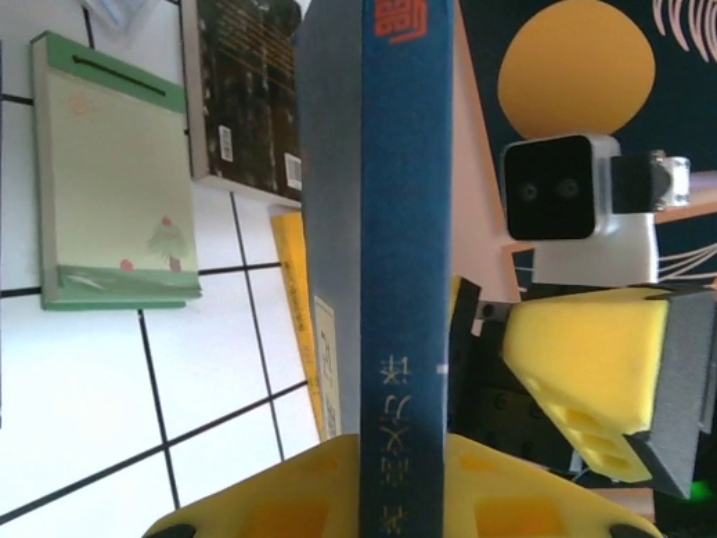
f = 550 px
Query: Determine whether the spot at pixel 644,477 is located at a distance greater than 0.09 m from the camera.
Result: Yes
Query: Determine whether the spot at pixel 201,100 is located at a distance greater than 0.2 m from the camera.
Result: Yes
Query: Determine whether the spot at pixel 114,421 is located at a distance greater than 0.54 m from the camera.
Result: No
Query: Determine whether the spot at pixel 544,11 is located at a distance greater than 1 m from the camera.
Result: No
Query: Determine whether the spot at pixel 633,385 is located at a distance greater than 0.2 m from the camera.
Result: No
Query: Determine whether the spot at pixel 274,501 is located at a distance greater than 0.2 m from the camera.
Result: No
